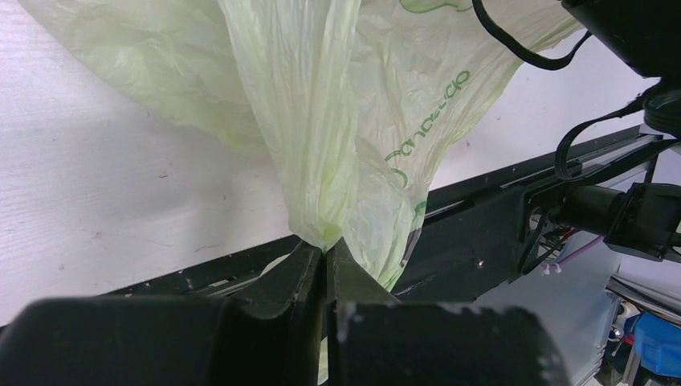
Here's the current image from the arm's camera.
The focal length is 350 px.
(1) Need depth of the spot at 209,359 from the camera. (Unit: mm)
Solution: Approximately 33 millimetres.
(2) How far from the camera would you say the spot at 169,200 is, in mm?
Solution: Approximately 212 millimetres.
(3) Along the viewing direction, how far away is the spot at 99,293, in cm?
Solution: Approximately 20.5 centimetres.
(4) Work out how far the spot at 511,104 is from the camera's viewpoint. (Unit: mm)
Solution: Approximately 367 millimetres.
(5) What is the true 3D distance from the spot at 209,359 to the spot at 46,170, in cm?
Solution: Approximately 20.1 centimetres.
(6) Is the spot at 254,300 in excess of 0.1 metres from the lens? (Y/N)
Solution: N.
